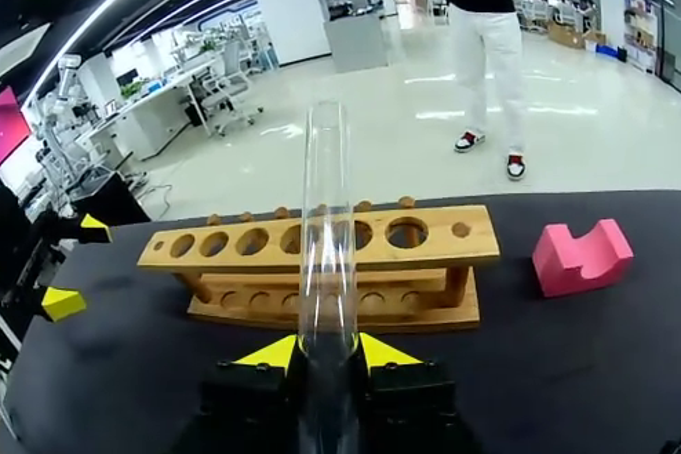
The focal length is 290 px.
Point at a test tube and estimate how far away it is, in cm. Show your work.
Pixel: (328, 286)
Edges: (298, 335), (357, 335)
Size in pixels = 357 − 298 = 59 px
True size ≈ 2.3 cm
Distance = focal length × true size / size in pixels = 290 × 2.3 / 59 = 11.3 cm
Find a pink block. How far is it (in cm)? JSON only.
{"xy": [572, 265], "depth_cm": 15.0}
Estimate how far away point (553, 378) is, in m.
0.14
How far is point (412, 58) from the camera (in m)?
3.29
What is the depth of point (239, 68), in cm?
259.9
